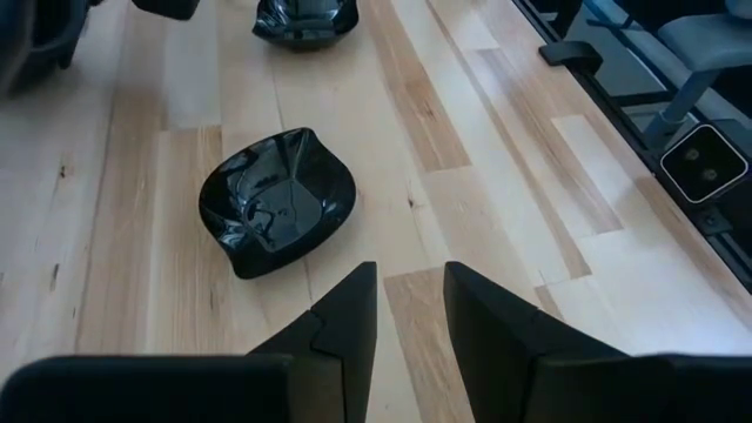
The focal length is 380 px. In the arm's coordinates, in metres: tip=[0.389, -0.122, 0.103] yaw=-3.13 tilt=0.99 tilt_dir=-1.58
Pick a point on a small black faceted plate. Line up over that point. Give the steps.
Small black faceted plate: pixel (277, 193)
Where the gripper would land: (391, 378)
Offset right in the picture ≈ -0.070 m
Offset up in the picture ≈ 0.100 m
Picture right, in the arm's axes = (cos(yaw), sin(yaw)) = (cos(-3.13), sin(-3.13)) = (-1.000, -0.012)
Picture up, in the arm's axes = (-sin(yaw), cos(yaw)) = (0.012, -1.000)
Move = offset right · picture right + offset up · picture up = -0.070 · (-1.000, -0.012) + 0.100 · (0.012, -1.000) = (0.071, -0.099) m
New position = tip + move = (0.389, -0.122) + (0.071, -0.099) = (0.460, -0.221) m
Length of the move = √(0.071² + (-0.099)²) = 0.122 m
Lined up already (within 0.02 m)? 0.122 ≥ 0.02, so no
